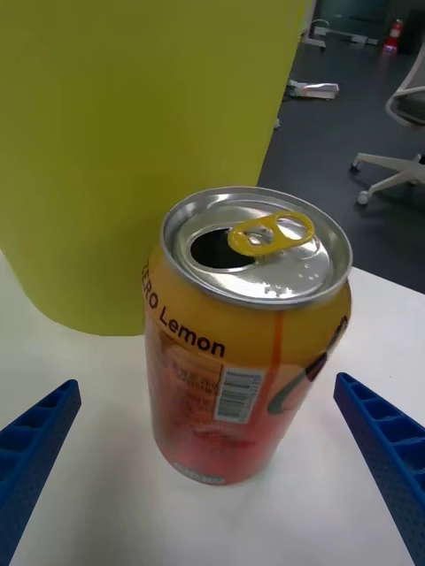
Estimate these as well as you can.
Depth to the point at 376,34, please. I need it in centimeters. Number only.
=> 455.8
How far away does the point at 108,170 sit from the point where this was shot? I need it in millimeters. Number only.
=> 137
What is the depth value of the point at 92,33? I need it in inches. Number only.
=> 4.0
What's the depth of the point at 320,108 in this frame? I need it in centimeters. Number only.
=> 277.6
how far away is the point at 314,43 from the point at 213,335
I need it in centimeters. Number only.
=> 563.9
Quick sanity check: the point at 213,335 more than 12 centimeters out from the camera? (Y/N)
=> N
